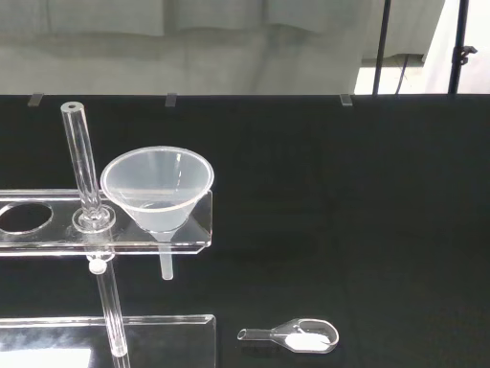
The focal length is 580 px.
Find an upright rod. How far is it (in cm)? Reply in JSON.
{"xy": [81, 158], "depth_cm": 44.9}
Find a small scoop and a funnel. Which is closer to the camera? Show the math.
Small scoop: pixel (299, 335), depth ≈ 62.1 cm
Funnel: pixel (157, 192), depth ≈ 50.3 cm
Depths: 50.3 < 62.1
Closer: funnel
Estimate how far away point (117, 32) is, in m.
1.241
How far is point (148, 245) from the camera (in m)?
0.464
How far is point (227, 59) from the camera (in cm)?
130.0
